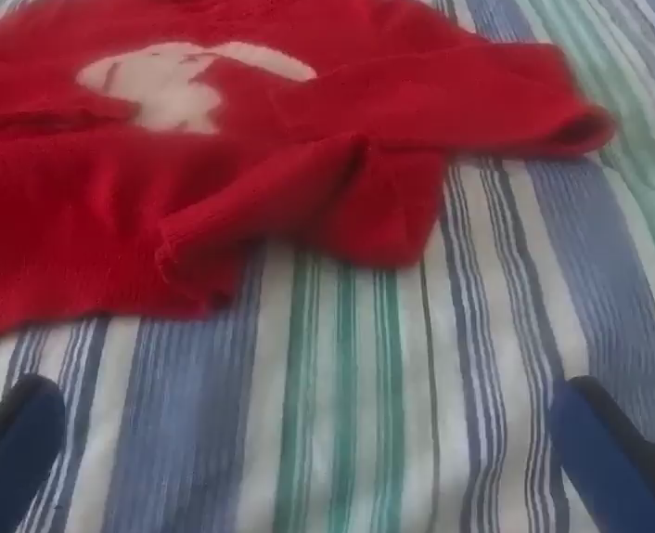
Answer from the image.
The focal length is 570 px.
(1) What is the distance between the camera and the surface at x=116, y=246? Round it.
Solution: 27 cm
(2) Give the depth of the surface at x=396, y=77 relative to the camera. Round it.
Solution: 37 cm
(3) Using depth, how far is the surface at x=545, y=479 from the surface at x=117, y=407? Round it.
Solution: 18 cm
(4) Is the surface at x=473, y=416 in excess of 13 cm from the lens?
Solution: yes
